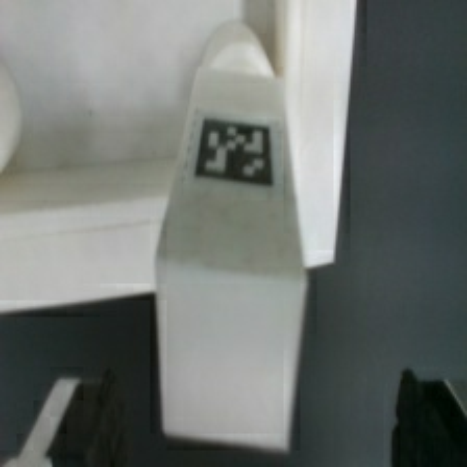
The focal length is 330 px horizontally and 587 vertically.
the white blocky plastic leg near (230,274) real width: 3.0 cm.
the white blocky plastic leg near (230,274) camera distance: 6.7 cm.
